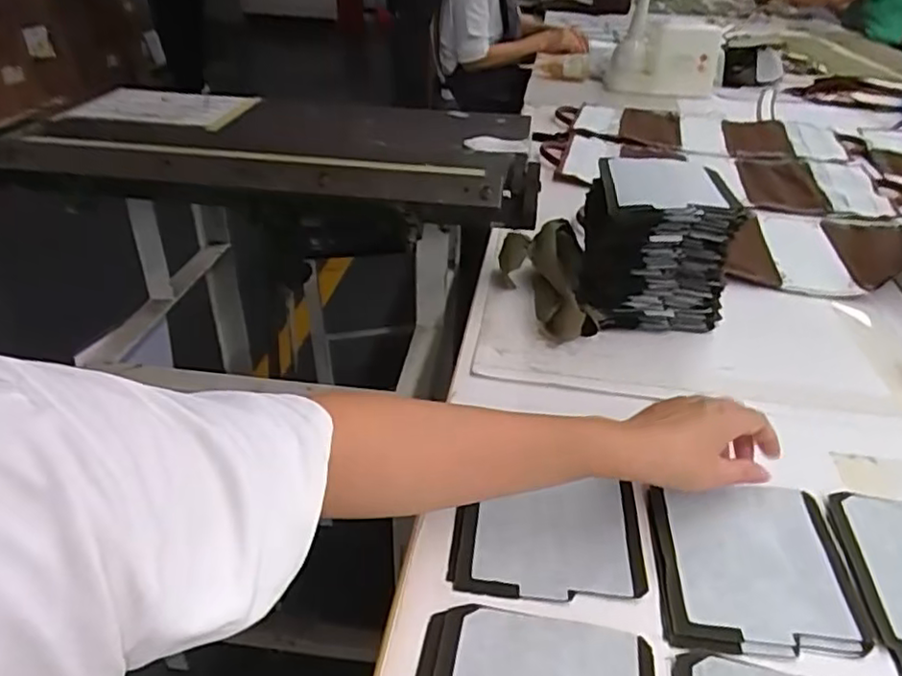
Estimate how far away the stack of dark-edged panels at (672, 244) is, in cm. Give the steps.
Edges: (661, 158), (661, 331)
Real size ~ 18.8 cm
Size in pixels = 331 - 158 = 173 px
Focal length ~ 660 px
Distance from the camera = focal length * real size / size in pixels = 660 * 18.8 / 173 = 71.7 cm
